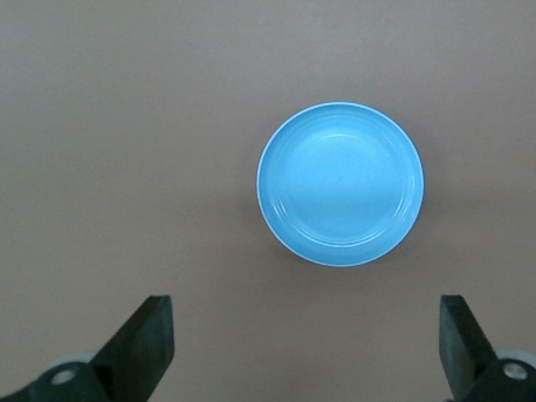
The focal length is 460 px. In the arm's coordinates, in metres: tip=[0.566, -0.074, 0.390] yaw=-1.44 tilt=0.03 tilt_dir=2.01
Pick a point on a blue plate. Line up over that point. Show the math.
Blue plate: pixel (341, 172)
Going straight down, the gripper lands at: (337, 153)
Offset right in the picture ≈ 0.005 m
Offset up in the picture ≈ -0.024 m
Picture right, in the arm's axes = (cos(yaw), sin(yaw)) = (cos(-1.44), sin(-1.44)) = (0.130, -0.991)
Picture up, in the arm's axes = (-sin(yaw), cos(yaw)) = (0.991, 0.130)
Move = offset right × picture right + offset up × picture up = 0.005 × (0.130, -0.991) + (-0.024) × (0.991, 0.130) = (-0.023, -0.008) m
Target = tip + move = (0.566, -0.074) + (-0.023, -0.008) = (0.543, -0.082) m
Length of the move = √((-0.023)² + (-0.008)²) = 0.024 m
Already lined up (within 0.02 m)? 0.024 ≥ 0.02, so no
